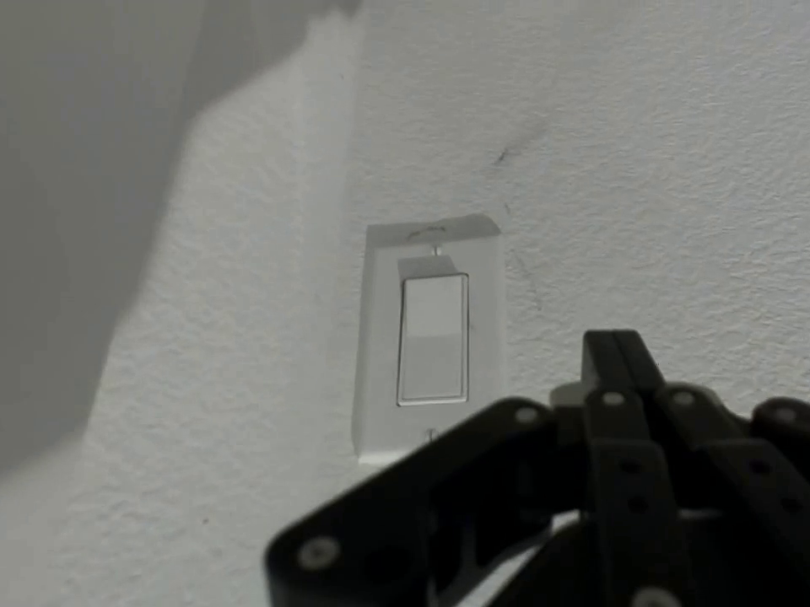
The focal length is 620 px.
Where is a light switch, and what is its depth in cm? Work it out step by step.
Position in the image: (434, 331)
Edges: (400, 339), (467, 339)
Size in pixels = 467 − 400 = 67 px
Physical size ≈ 3.3 cm
Depth = focal length × physical size / size in pixels = 620 × 3.3 / 67 = 30.5 cm
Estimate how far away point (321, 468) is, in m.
0.277
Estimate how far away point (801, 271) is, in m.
0.283
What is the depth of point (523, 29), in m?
0.381
